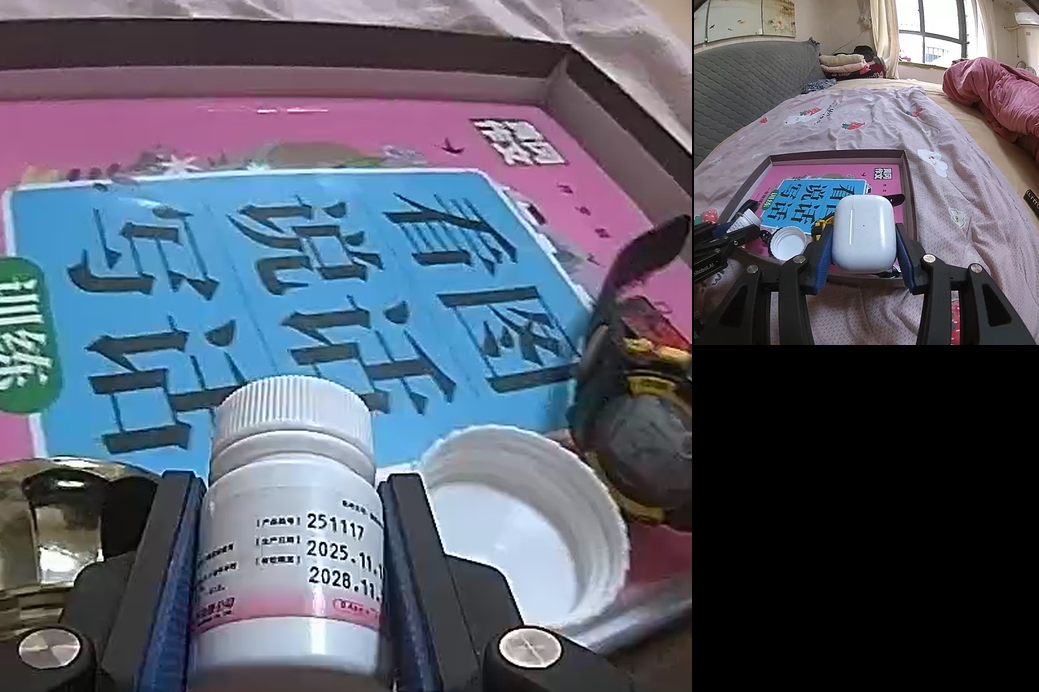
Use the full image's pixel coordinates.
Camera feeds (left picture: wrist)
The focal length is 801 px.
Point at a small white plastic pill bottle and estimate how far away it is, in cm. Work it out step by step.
Position in the image: (294, 542)
Endpoints: (199, 554), (383, 554)
Size in pixels = 383 − 199 = 184 px
Physical size ≈ 2.4 cm
Distance from the camera = focal length × physical size / size in pixels = 801 × 2.4 / 184 = 10.4 cm
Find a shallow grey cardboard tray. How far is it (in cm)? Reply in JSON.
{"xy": [184, 44], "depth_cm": 27.0}
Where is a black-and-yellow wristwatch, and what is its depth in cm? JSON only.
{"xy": [662, 439], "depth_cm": 16.3}
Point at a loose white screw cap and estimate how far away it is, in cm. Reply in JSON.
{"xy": [520, 529], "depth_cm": 16.6}
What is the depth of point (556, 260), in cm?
25.8
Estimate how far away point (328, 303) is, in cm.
21.7
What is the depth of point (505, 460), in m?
0.17
